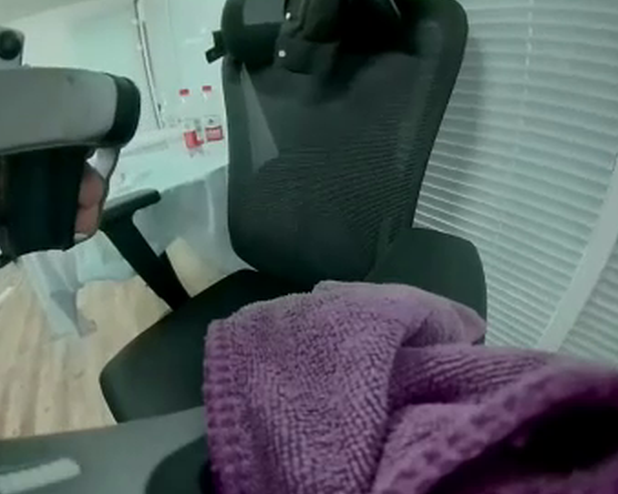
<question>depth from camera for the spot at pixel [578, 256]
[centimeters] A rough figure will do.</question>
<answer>~32 centimeters</answer>
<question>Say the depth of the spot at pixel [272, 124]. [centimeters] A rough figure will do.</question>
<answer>~55 centimeters</answer>
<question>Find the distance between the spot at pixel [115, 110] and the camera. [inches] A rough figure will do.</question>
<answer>~3 inches</answer>
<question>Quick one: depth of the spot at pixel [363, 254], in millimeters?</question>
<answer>~507 millimeters</answer>
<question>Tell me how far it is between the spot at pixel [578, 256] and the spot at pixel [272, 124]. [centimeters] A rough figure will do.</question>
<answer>~61 centimeters</answer>
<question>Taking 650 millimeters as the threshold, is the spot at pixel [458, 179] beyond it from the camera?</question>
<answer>no</answer>
